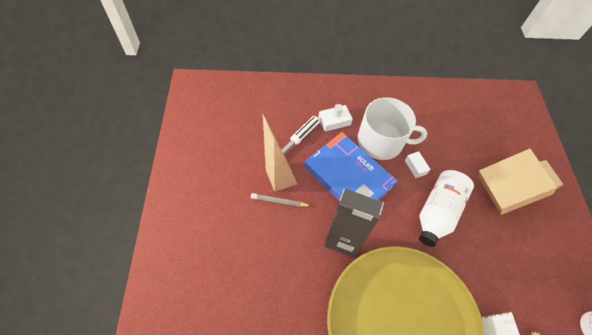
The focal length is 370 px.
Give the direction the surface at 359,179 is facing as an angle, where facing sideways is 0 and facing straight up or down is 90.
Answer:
90 deg
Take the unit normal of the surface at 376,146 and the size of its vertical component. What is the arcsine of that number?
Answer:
1 deg
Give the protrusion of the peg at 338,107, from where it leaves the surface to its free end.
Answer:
2.4 centimeters
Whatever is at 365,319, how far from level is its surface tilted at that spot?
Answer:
0 deg
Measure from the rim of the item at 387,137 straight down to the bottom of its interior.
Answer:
7.8 centimeters
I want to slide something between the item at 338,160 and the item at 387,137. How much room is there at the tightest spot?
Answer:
1.1 centimeters
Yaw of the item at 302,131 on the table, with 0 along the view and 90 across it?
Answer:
36 deg
